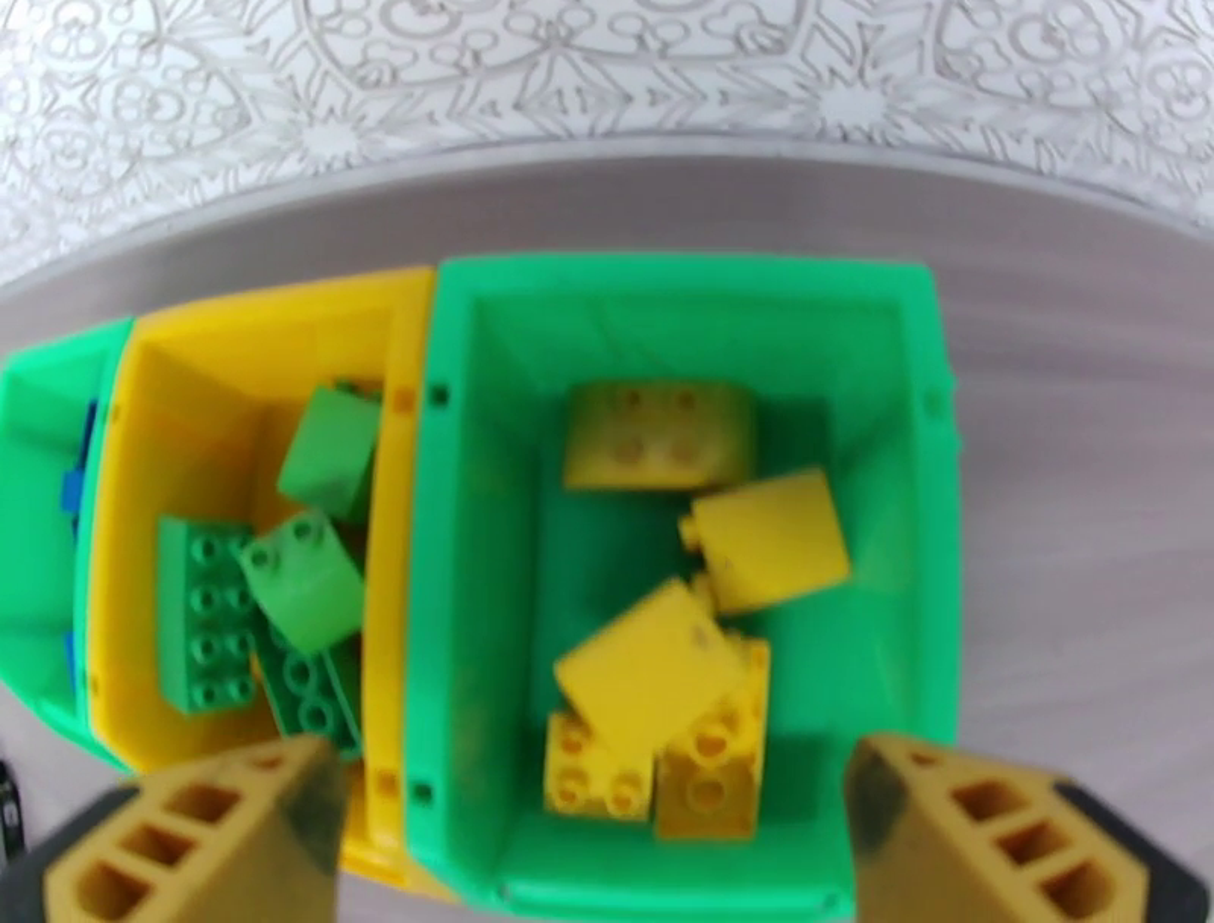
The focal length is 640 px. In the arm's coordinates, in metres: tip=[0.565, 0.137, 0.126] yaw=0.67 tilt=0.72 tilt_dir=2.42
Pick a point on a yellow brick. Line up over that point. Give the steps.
Yellow brick: pixel (768, 539)
Spot straight below the gripper: (650, 719)
Offset right in the image ≈ 0.032 m
Offset up in the image ≈ 0.045 m
Image right, in the arm's axes = (cos(yaw), sin(yaw)) = (cos(0.67), sin(0.67)) = (0.784, 0.621)
Image up, in the arm's axes = (-sin(yaw), cos(yaw)) = (-0.621, 0.784)
Move = offset right · image right + offset up · image up = 0.032 · (0.784, 0.621) + 0.045 · (-0.621, 0.784) = (-0.003, 0.055) m
Goal = tip + move = (0.565, 0.137) + (-0.003, 0.055) = (0.562, 0.192) m
Distance to move = √((-0.003)² + 0.055²) = 0.055 m
Already lined up (within 0.02 m)? 0.055 ≥ 0.02, so no
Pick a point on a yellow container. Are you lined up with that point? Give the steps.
Yellow container: pixel (220, 372)
Spot straight below the gripper: (650, 719)
Offset right in the image ≈ -0.148 m
Offset up in the image ≈ 0.105 m
Image right, in the arm's axes = (cos(yaw), sin(yaw)) = (cos(0.67), sin(0.67)) = (0.784, 0.621)
Image up, in the arm's axes = (-sin(yaw), cos(yaw)) = (-0.621, 0.784)
Move = offset right · image right + offset up · image up = -0.148 · (0.784, 0.621) + 0.105 · (-0.621, 0.784) = (-0.181, -0.010) m
Goal = tip + move = (0.565, 0.137) + (-0.181, -0.010) = (0.384, 0.127) m
Distance to move = √((-0.181)² + (-0.010)²) = 0.181 m
Lined up (within 0.02 m)? 0.181 ≥ 0.02, so no
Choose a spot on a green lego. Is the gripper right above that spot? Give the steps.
Green lego: pixel (204, 600)
Spot straight below the gripper: (650, 719)
Offset right in the image ≈ -0.139 m
Offset up in the image ≈ 0.024 m
Image right, in the arm's axes = (cos(yaw), sin(yaw)) = (cos(0.67), sin(0.67)) = (0.784, 0.621)
Image up, in the arm's axes = (-sin(yaw), cos(yaw)) = (-0.621, 0.784)
Move = offset right · image right + offset up · image up = -0.139 · (0.784, 0.621) + 0.024 · (-0.621, 0.784) = (-0.124, -0.068) m
Goal = tip + move = (0.565, 0.137) + (-0.124, -0.068) = (0.441, 0.069) m
Distance to move = √((-0.124)² + (-0.068)²) = 0.141 m
Lined up (within 0.02 m)? 0.141 ≥ 0.02, so no
